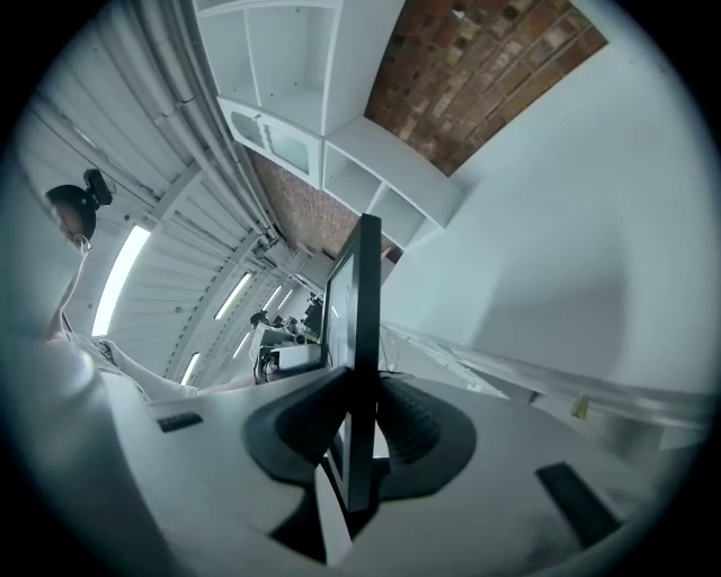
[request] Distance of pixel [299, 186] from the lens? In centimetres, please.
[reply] It's about 148.5 centimetres away.
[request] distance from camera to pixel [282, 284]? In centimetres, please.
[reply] Looks like 456.1 centimetres.
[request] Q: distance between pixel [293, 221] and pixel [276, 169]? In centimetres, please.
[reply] That's roughly 112.8 centimetres.
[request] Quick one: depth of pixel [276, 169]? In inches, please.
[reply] 56.0 inches or so.
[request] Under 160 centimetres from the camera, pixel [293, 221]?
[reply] no
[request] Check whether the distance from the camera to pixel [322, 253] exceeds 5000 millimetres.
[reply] no
